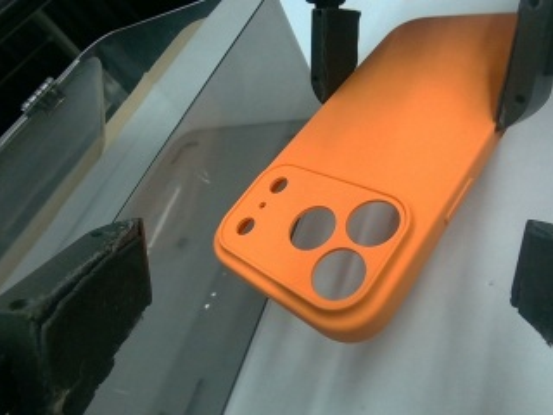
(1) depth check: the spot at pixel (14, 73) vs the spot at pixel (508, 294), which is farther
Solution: spot at pixel (14, 73)
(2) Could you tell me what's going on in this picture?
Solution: An orange phone case is on or above a pale surface beside a clear grey plastic panel, with dark gripper fingers around the edges of the view.
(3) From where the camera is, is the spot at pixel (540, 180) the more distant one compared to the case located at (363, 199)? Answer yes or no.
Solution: Yes
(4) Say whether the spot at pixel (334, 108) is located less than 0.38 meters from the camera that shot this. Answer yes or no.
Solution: Yes
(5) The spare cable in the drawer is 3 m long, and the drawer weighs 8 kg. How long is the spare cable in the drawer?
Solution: 3 m
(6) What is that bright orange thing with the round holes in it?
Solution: A phone case
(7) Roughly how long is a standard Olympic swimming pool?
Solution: An Olympic swimming pool is 50 metres long.
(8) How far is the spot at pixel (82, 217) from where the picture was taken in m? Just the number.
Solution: 0.335
